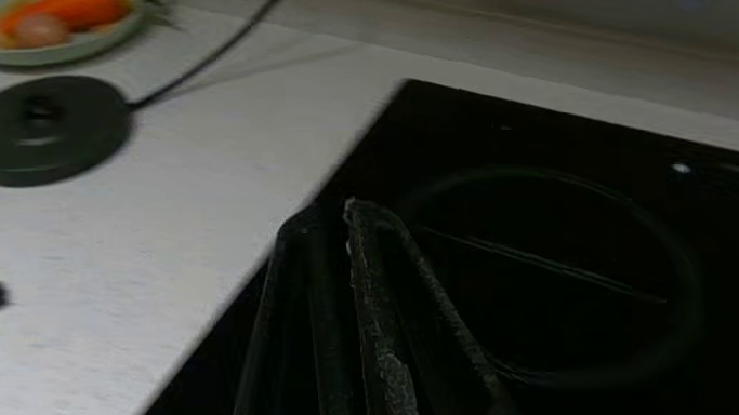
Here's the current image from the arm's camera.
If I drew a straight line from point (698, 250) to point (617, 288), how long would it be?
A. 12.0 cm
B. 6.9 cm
B
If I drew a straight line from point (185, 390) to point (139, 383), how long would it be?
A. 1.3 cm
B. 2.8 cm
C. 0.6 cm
B
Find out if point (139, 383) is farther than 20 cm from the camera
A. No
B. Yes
B
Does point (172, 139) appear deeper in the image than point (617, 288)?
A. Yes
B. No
A
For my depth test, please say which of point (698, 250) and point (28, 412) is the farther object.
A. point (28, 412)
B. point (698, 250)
B
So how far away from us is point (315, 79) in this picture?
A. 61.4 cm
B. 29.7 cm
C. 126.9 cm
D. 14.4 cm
A
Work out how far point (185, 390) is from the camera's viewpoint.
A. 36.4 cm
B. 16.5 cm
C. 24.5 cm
A
